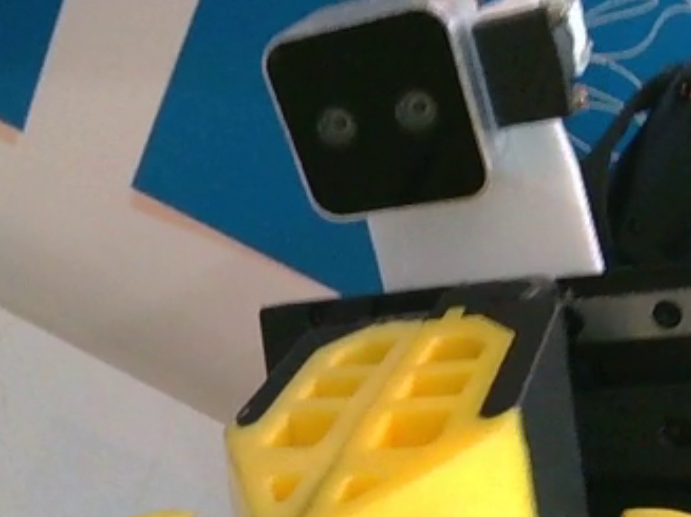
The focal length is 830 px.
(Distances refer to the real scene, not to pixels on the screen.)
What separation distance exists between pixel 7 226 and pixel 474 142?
71.2cm

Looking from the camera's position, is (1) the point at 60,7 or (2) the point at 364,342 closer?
(2) the point at 364,342

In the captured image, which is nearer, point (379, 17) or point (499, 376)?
point (499, 376)

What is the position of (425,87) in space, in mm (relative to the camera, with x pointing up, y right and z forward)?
(34, 16, 163)

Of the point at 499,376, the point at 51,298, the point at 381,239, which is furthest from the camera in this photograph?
the point at 51,298

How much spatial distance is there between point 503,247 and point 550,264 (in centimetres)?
1.1

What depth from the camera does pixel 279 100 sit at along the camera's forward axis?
0.565 feet

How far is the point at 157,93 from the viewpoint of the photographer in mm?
721

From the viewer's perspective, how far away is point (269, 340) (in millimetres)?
192

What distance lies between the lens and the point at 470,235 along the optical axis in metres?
0.183

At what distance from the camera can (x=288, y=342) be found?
189mm

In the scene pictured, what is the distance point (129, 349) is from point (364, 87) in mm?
671

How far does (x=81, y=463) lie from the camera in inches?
23.86

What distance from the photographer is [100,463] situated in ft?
2.013

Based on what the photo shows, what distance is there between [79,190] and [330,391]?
667mm

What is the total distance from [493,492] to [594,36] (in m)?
0.574

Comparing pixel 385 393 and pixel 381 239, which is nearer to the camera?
pixel 385 393

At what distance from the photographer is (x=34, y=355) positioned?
2.279 ft

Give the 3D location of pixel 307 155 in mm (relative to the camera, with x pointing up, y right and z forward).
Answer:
(22, -8, 176)

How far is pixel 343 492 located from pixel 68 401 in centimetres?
59.3

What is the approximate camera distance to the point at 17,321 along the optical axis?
727mm

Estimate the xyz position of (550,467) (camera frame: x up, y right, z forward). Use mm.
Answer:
(-32, 32, 126)

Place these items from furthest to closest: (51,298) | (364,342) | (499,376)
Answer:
(51,298)
(364,342)
(499,376)
